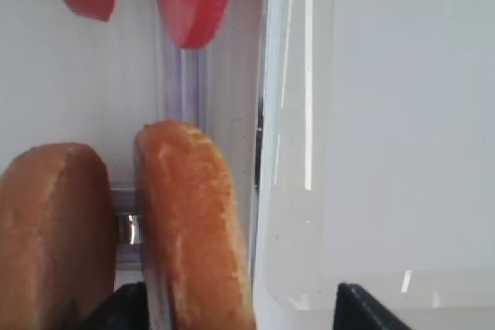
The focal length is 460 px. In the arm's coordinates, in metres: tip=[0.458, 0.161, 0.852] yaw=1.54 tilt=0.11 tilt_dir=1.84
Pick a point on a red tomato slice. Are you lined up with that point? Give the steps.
Red tomato slice: at (87, 8)
Spot straight below the gripper: (243, 301)
Offset right in the image ~ -0.035 m
Offset up in the image ~ 0.073 m
Image right, in the arm's axes = (cos(yaw), sin(yaw)) = (cos(1.54), sin(1.54)) = (0.031, 1.000)
Image up, in the arm's axes = (-sin(yaw), cos(yaw)) = (-1.000, 0.031)
Move = offset right * image right + offset up * image up = -0.035 * (0.031, 1.000) + 0.073 * (-1.000, 0.031) = (-0.074, -0.033) m
Goal = tip + move = (0.458, 0.161) + (-0.074, -0.033) = (0.384, 0.128) m
Distance to move = sqrt((-0.074)**2 + (-0.033)**2) = 0.081 m
Lined up (within 0.02 m)? 0.081 >= 0.02, so no
